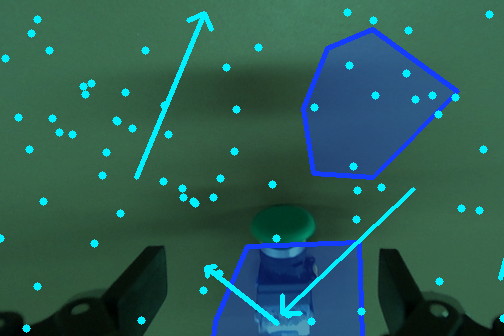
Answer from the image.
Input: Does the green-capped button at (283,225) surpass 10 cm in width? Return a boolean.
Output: false
